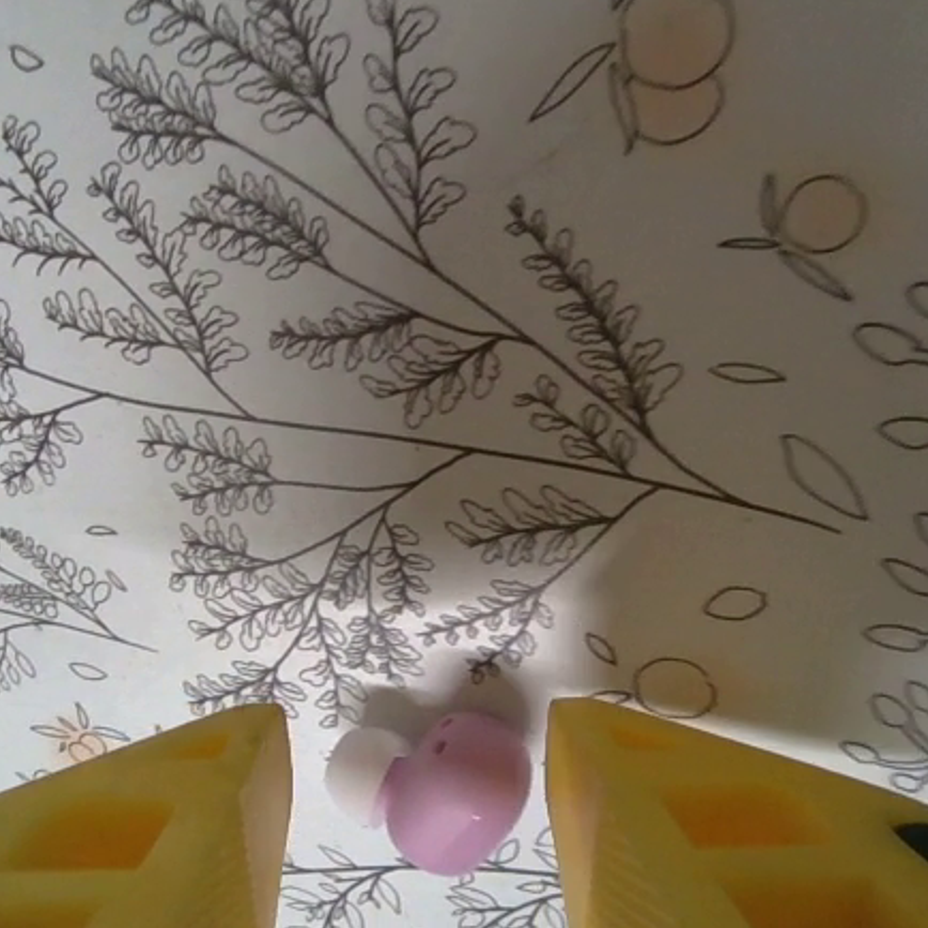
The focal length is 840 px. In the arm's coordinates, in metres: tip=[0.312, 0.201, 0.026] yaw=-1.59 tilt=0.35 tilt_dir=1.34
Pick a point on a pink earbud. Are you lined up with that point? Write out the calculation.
Pink earbud: pixel (460, 792)
Spot straight below the gripper: (453, 666)
Error right in the picture ~ 0.004 m
Error up in the picture ~ -0.010 m
Picture right, in the arm's axes = (cos(yaw), sin(yaw)) = (cos(-1.59), sin(-1.59)) = (-0.019, -1.000)
Picture up, in the arm's axes = (-sin(yaw), cos(yaw)) = (1.000, -0.019)
Move = error right * picture right + error up * picture up = 0.004 * (-0.019, -1.000) + (-0.010) * (1.000, -0.019) = (-0.010, -0.004) m
Target = tip + move = (0.312, 0.201) + (-0.010, -0.004) = (0.302, 0.197) m
Length of the move = sqrt((-0.010)**2 + (-0.004)**2) = 0.011 m
Lined up (within 0.02 m)? 0.011 < 0.02, so yes
